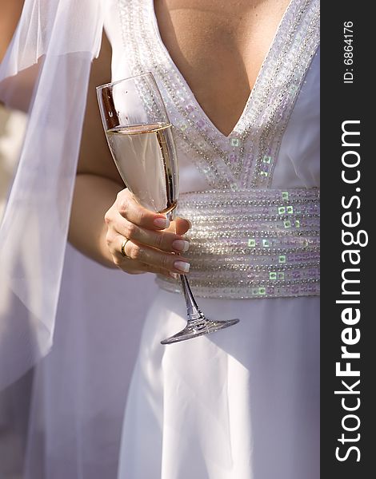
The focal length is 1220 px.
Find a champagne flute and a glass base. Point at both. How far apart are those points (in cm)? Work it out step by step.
Champagne flute: at (150, 166), depth ≈ 96.9 cm
Glass base: at (198, 329), depth ≈ 100.8 cm
Difference across the image ≈ 13.8 cm
Depth difference = 100.8 - 96.9 = 3.9 cm
Total distance = √(difference across the image² + depth difference²) = √(13.8² + 3.9²) = 14.3 cm
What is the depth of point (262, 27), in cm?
108.9
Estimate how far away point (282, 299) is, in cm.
104.9
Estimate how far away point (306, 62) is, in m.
1.044
